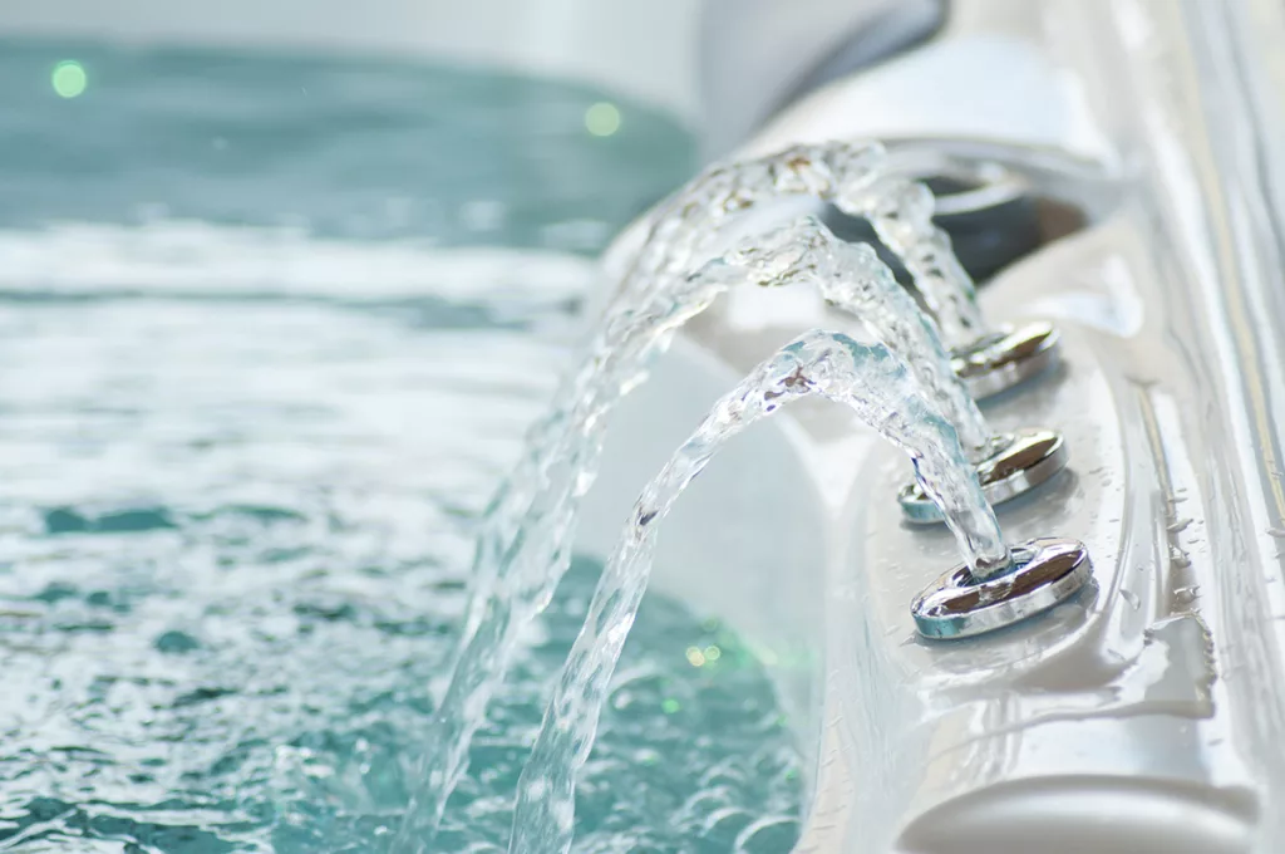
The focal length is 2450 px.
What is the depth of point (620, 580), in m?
0.717
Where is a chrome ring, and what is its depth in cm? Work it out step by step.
Location: (1003, 592)
Edge pixels: (915, 624), (1088, 558)
Size in the image = √((1088 − 915)² + (624 − 558)²) = 185 px
Actual size ≈ 4.9 cm
Distance = focal length × actual size / size in the image = 2450 × 4.9 / 185 = 64.9 cm
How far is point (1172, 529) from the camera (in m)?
0.672
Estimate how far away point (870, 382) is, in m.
0.688
